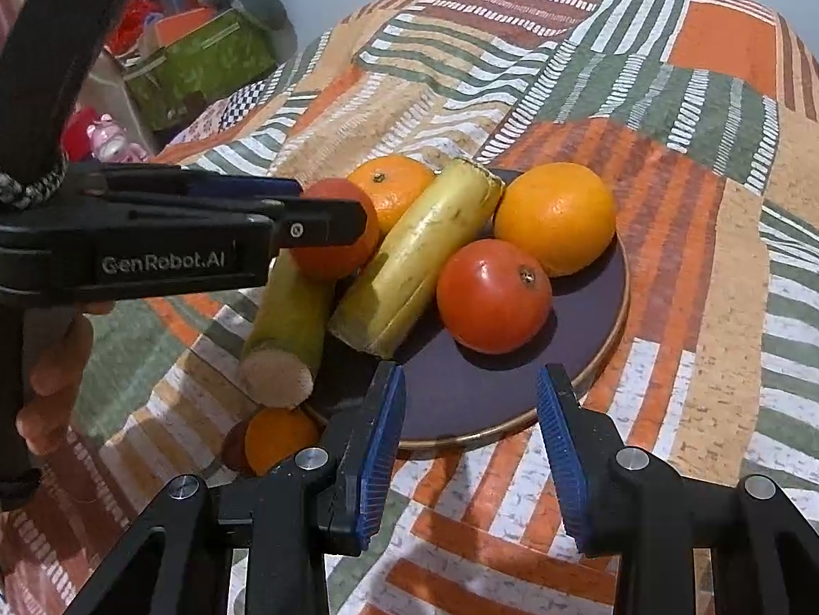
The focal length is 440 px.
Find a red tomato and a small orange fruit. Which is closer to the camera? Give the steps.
Red tomato: at (493, 292), depth ~ 17.1 cm
Small orange fruit: at (556, 213), depth ~ 19.5 cm
Depths: 17.1 < 19.5
Answer: red tomato
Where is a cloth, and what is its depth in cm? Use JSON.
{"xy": [771, 350], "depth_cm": 16.9}
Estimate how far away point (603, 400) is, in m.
0.171
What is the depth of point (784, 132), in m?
0.273
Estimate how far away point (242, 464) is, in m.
0.169
